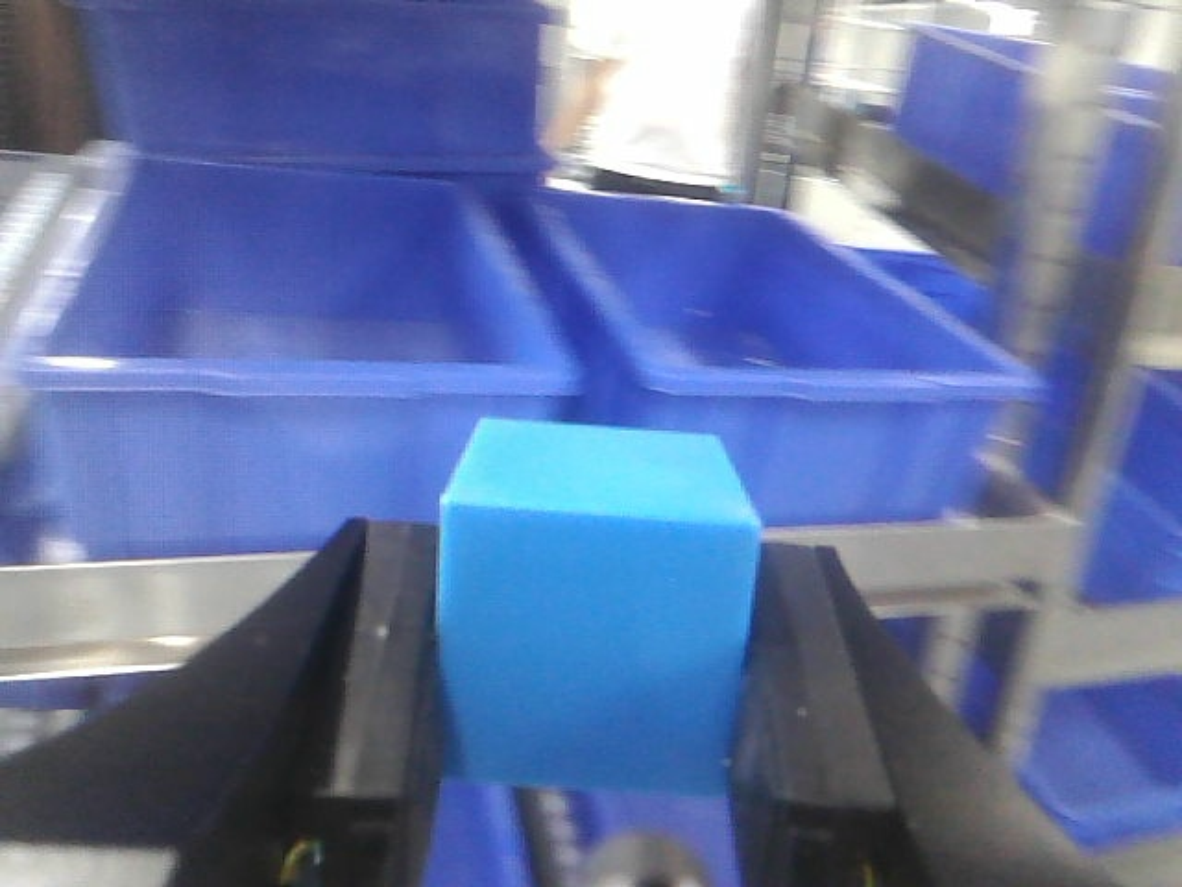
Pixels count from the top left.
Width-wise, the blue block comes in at 3.5 cm.
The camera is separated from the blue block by 10.1 cm.
